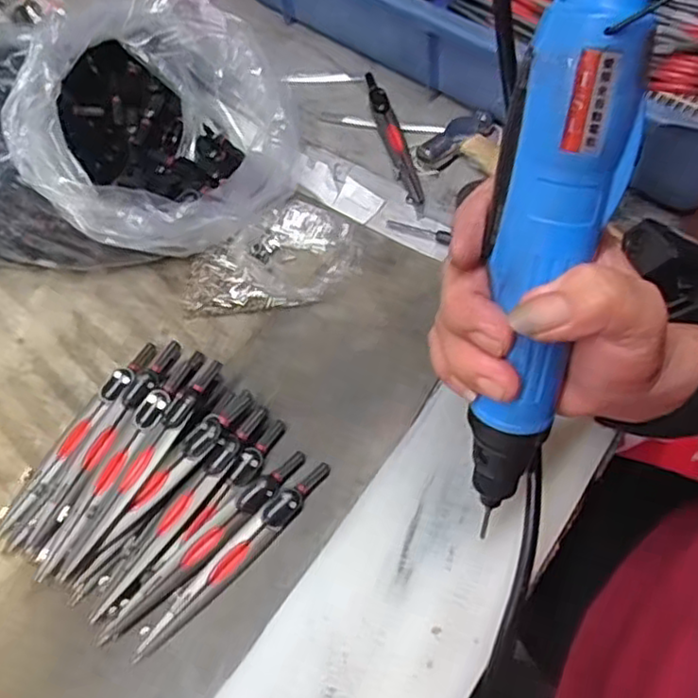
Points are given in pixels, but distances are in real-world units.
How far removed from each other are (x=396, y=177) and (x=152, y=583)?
30.0 cm

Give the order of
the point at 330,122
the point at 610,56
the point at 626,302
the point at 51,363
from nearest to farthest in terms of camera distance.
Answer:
the point at 610,56, the point at 626,302, the point at 51,363, the point at 330,122

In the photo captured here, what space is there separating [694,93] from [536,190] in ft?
1.120

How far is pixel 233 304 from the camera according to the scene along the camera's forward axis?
435mm

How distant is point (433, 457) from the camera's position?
0.375 m

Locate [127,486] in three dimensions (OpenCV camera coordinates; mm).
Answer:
(-115, 71, 364)

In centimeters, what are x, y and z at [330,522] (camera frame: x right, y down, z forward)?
(-1.0, 9.2, 37.2)

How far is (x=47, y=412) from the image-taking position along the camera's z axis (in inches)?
16.52

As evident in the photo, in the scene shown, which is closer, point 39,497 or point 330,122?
point 39,497

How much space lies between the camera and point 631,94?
0.666 feet

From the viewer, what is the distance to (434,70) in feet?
1.606

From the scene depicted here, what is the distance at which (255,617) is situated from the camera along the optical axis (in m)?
0.356

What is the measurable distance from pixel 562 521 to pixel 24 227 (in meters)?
0.358

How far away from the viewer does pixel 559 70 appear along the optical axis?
201mm

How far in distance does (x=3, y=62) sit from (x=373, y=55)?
0.879 feet

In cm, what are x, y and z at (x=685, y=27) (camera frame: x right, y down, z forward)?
(24.7, -23.6, 48.8)

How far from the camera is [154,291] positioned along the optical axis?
45.3cm

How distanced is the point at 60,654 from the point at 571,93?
0.348 m

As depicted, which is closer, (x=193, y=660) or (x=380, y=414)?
(x=193, y=660)

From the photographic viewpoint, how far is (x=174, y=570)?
0.361 m

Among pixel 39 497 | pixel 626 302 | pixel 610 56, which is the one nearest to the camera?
pixel 610 56

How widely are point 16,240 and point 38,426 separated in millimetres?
118

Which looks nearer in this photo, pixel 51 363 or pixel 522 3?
pixel 51 363
